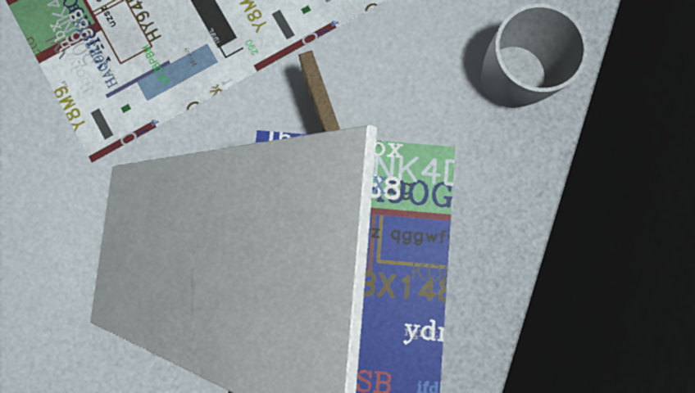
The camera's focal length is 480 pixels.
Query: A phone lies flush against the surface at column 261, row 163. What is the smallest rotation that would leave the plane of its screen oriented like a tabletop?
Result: 44°
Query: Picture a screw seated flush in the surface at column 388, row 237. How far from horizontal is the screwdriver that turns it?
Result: 90°
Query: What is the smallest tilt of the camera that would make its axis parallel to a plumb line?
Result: 6°
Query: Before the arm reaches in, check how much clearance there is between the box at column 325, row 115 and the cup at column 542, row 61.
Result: 9.7 centimeters
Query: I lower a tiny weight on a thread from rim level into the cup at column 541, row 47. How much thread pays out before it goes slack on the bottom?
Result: 4.4 centimeters
